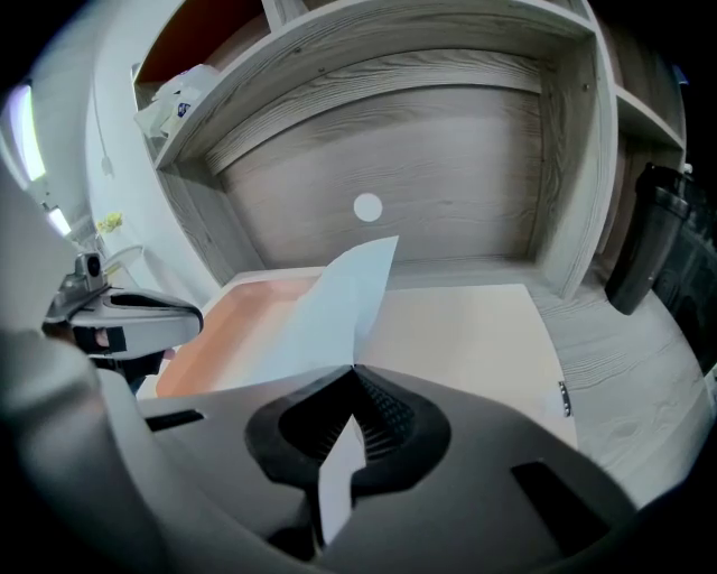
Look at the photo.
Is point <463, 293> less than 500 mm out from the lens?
Yes.

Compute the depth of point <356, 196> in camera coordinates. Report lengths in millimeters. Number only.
269

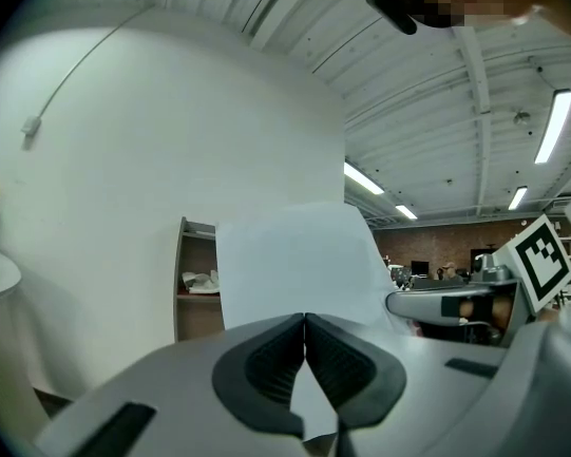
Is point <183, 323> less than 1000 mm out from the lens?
Yes.

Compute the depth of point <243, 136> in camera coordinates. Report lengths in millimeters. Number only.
797

